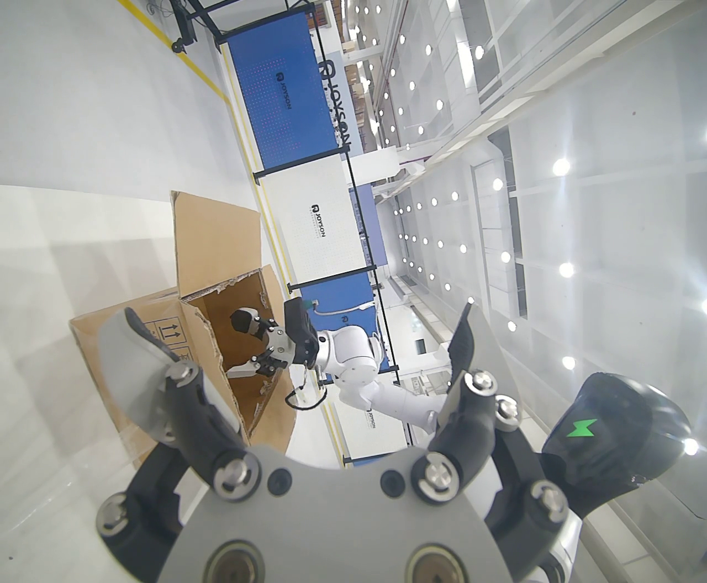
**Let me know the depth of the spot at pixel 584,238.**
Approximately 3.633m.

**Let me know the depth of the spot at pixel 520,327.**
Approximately 5.237m.

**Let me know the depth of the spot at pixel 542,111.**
Approximately 3.767m.

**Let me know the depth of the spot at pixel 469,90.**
Approximately 4.583m.

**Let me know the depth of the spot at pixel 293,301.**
Approximately 0.420m.

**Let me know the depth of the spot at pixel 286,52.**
Approximately 2.666m.

